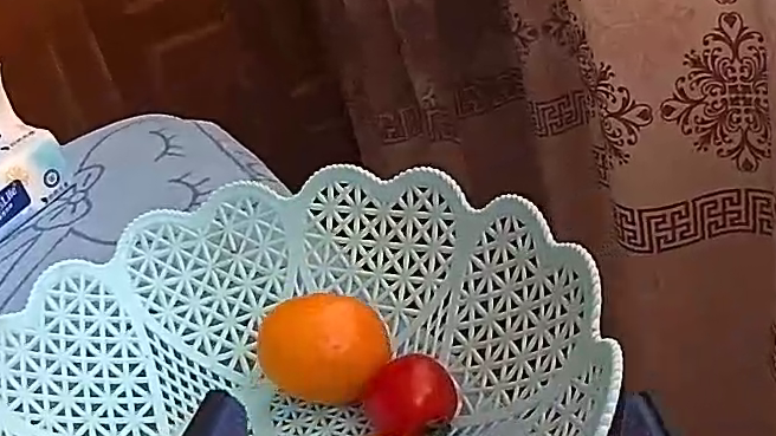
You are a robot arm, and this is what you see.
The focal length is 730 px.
### Check whether the width of the red tomato located at 413,392 is under 1 cm.
No.

### How far away from the viewer does the red tomato located at 413,392 sit? Report lengths in centimetres. Leave out the unit.
21.7

### distance from the red tomato located at 413,392 to the mint lattice basket located at 84,386? Report lengths in centimetres. Leave out the unit.
12.7

